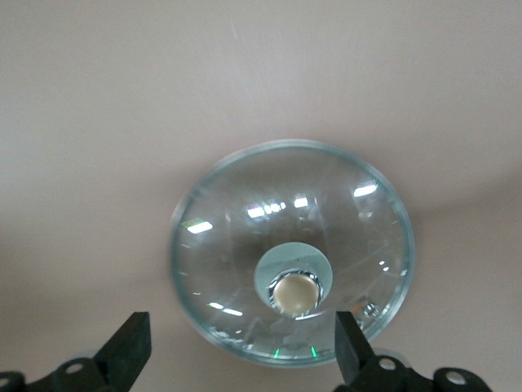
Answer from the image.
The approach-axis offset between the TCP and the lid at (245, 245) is 14.9 centimetres.
